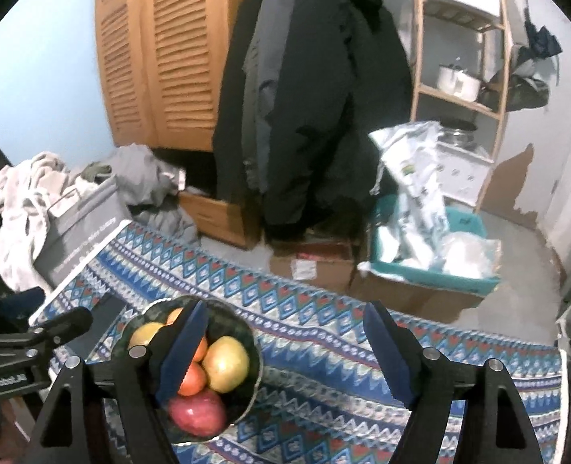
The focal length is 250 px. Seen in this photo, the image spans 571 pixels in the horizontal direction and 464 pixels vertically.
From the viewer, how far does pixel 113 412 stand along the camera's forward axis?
230 mm

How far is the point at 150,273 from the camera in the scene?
0.469 m

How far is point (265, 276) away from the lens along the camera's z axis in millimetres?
447

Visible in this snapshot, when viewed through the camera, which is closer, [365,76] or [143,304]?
[143,304]

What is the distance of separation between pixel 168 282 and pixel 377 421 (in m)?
0.446

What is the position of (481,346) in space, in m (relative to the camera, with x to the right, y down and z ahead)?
(0.345, 0.198, 0.296)

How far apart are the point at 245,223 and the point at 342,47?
68.5 cm

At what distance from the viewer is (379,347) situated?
9.1cm

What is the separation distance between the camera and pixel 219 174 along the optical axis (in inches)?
27.49

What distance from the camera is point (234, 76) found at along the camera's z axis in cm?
53.7

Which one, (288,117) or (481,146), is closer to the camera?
(288,117)

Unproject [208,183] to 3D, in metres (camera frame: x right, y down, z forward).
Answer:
(-0.338, -0.211, 1.032)

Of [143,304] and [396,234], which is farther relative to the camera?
[396,234]

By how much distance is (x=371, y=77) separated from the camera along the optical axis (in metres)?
0.469

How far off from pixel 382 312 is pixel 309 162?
517mm

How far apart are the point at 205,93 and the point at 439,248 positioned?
2.581 feet

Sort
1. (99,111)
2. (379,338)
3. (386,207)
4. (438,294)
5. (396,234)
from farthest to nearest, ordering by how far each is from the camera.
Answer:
(99,111) > (386,207) > (396,234) > (438,294) > (379,338)

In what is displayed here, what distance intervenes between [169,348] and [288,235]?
0.824m

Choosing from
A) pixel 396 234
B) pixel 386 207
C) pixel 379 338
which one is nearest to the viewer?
pixel 379 338

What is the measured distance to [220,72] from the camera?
58.4 centimetres

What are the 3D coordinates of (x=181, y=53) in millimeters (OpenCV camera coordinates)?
(-324, -567, 578)

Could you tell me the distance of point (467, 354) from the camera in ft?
0.971

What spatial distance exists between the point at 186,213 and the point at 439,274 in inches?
37.85
